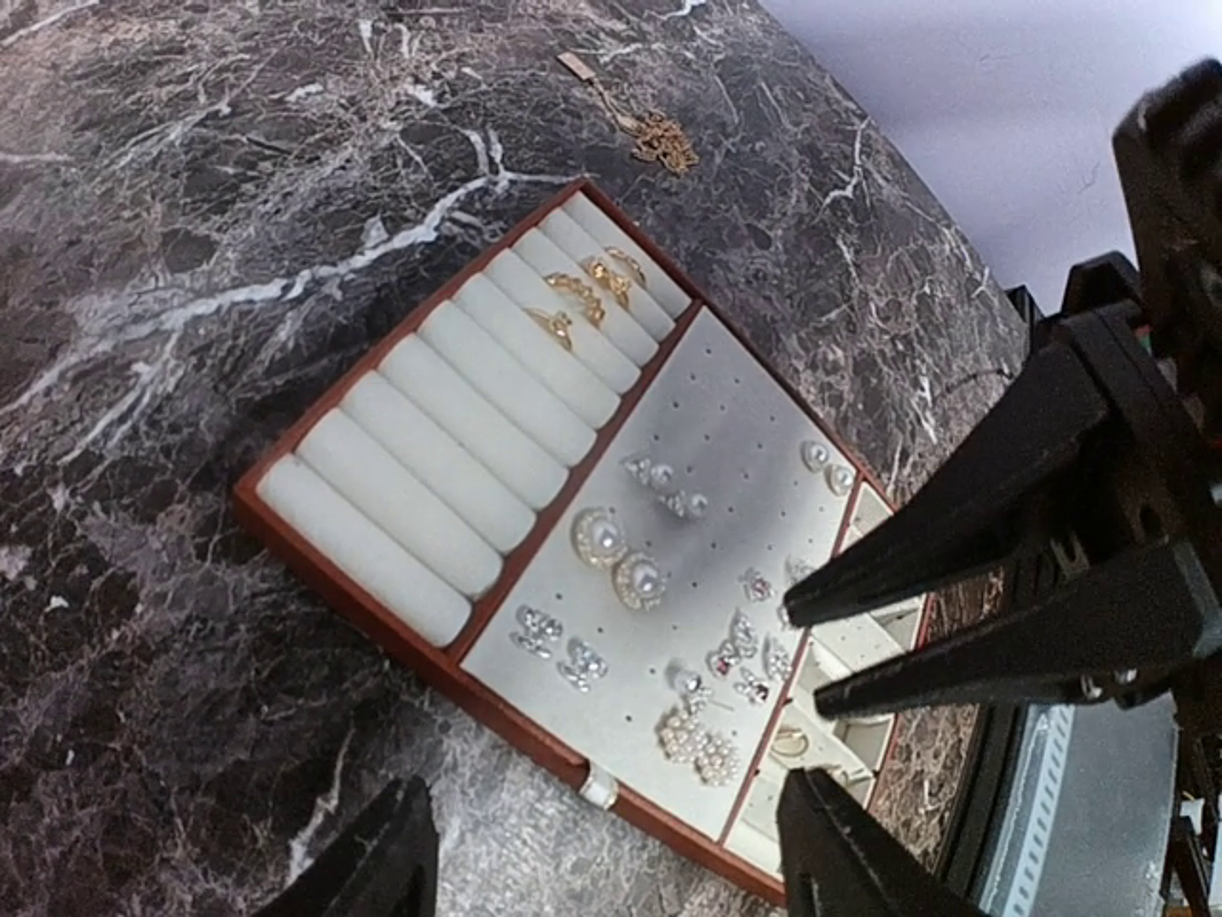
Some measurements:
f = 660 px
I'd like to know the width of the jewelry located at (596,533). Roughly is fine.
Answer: 13 millimetres
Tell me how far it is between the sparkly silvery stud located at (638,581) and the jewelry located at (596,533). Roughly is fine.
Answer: 17 millimetres
